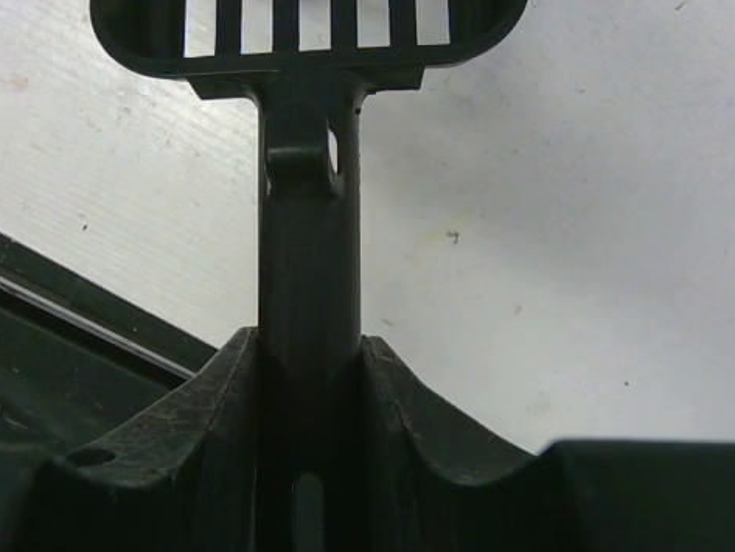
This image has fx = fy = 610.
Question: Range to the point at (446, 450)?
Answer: ~79 mm

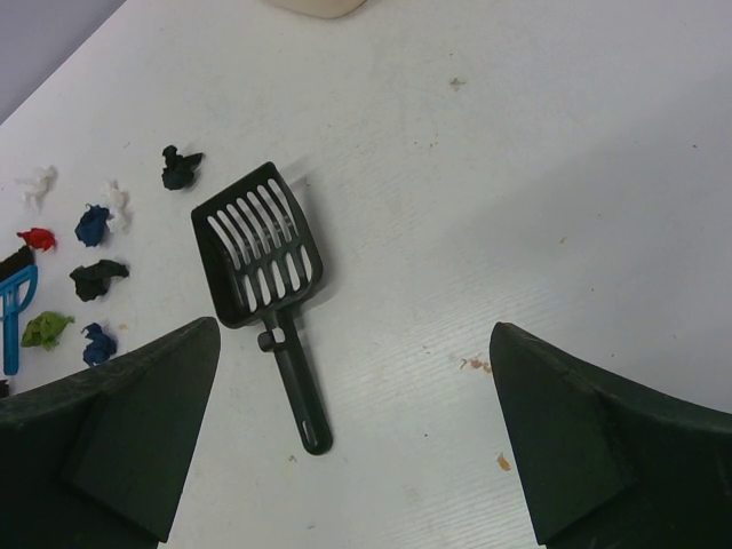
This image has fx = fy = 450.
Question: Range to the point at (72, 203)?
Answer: ~545 mm

